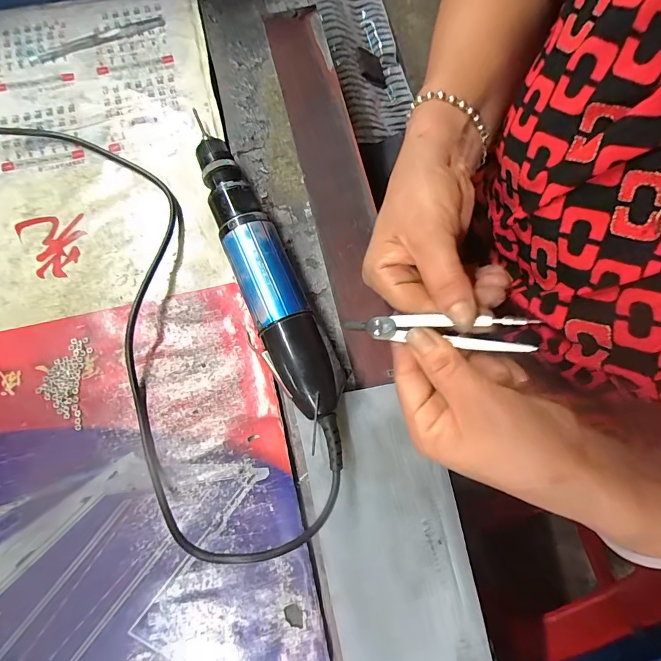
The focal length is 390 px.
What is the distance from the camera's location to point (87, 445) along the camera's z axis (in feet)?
0.89

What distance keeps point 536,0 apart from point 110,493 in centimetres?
43.7

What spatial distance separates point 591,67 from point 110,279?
0.32 meters

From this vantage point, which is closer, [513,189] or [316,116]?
[513,189]

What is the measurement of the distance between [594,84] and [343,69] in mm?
908

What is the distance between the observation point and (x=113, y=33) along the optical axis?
0.32m

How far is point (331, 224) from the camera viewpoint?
0.999 feet

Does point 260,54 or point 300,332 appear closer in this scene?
point 300,332

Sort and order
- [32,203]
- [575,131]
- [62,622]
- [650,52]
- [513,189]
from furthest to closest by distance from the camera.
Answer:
[32,203], [62,622], [513,189], [575,131], [650,52]

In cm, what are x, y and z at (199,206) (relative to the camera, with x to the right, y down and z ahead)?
(-10.1, -9.6, 30.0)

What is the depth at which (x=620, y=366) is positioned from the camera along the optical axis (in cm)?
18.7

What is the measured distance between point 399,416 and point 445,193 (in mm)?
149

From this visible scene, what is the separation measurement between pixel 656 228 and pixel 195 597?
332mm

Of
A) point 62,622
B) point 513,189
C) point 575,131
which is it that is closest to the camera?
point 575,131

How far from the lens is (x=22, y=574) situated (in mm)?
255

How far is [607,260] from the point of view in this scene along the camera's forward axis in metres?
0.19

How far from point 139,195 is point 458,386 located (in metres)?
0.27

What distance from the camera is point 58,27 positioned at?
324 millimetres

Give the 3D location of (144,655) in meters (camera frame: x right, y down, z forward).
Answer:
(-0.119, 0.207, 0.250)

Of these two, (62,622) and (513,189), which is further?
(62,622)

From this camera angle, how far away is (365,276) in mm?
255

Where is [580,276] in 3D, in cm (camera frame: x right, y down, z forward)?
(12.7, -2.7, 19.8)

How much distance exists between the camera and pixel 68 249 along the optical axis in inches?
11.66
